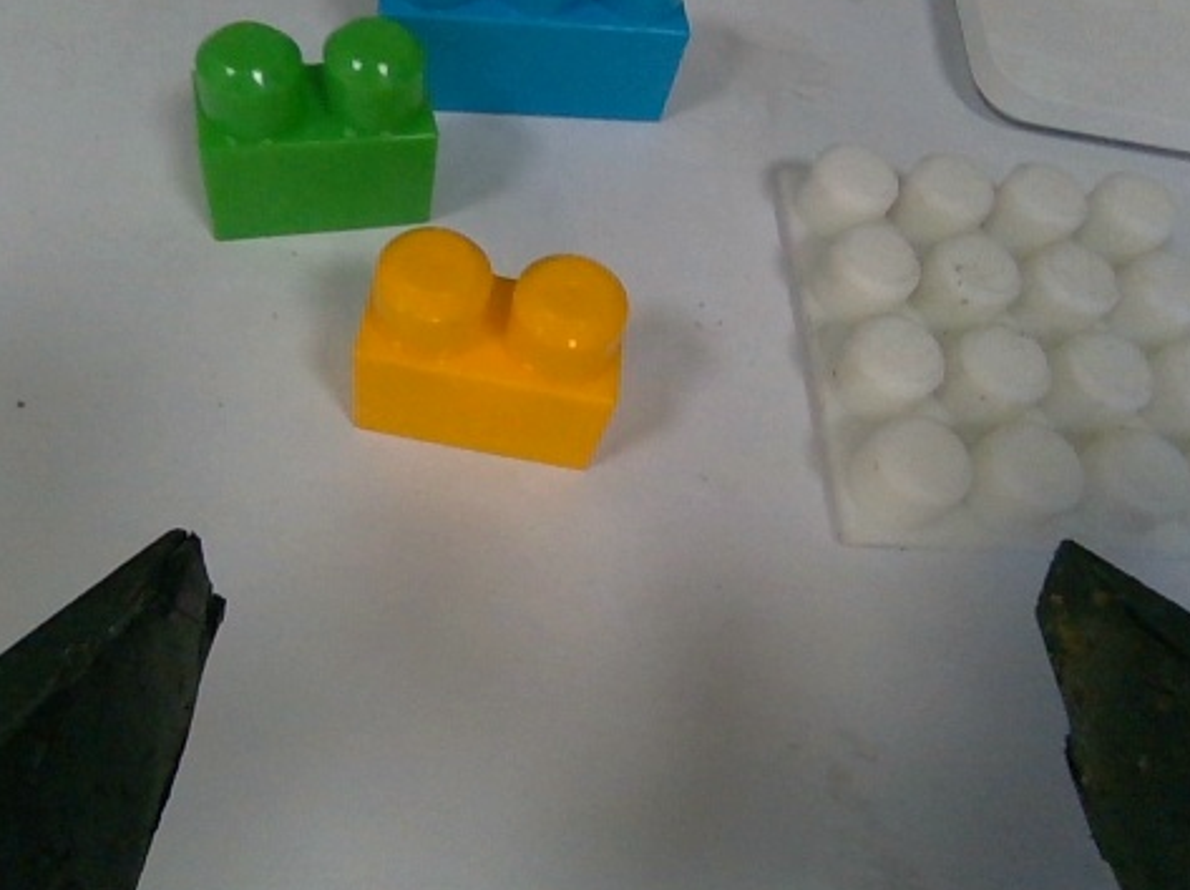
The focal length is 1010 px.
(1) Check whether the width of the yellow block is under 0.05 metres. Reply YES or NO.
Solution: NO
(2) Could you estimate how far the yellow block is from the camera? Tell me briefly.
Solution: 0.236 metres.
